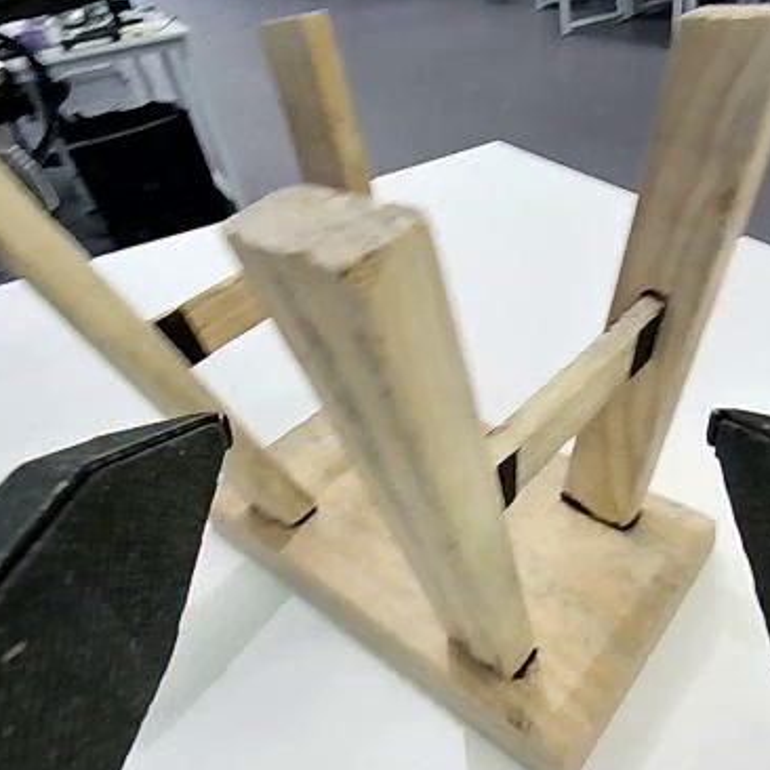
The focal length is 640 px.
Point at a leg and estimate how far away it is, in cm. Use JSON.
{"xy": [735, 68], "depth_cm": 16.3}
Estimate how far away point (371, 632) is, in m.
0.280
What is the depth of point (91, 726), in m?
0.066
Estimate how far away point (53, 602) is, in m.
0.062
